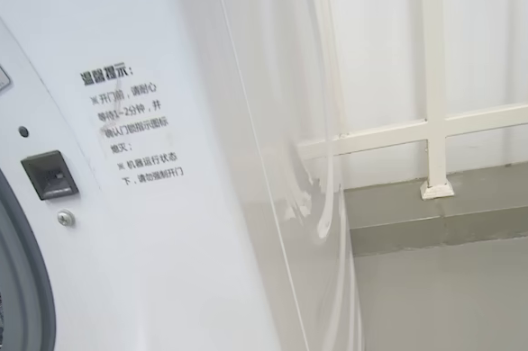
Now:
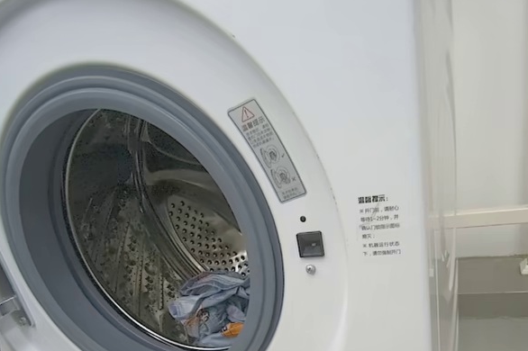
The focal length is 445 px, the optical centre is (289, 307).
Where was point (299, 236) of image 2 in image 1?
[28, 163]
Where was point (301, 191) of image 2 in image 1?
[3, 80]
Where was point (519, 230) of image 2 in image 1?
[416, 150]
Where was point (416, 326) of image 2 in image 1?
[239, 290]
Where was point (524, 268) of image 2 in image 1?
[425, 192]
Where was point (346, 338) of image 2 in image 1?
[144, 321]
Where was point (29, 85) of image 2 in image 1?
out of view
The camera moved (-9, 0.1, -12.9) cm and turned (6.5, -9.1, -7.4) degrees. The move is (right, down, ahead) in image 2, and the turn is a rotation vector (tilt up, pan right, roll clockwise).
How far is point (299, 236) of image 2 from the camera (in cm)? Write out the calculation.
Match in image 1: (28, 163)
Lens distortion: small
Without the rotation = (28, 163) rotated by (-6.5, 9.1, 7.4) degrees = (137, 200)
Parallax in x = 137 - 299 = -162 px
Pixels from centre = 137 - 289 = -152 px
Depth = (focal length · move right - pixels from centre · move ahead) / parallax = (445 · (-9) - (-152) · (-12.9)) / (-162) = (-4005 - 1960.8) / (-162) = -5965.8 / (-162) = 36.8 cm
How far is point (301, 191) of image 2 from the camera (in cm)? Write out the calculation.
Match in image 1: (3, 80)
Lens distortion: too large to triangulate
Depth ≈ 34.8 cm
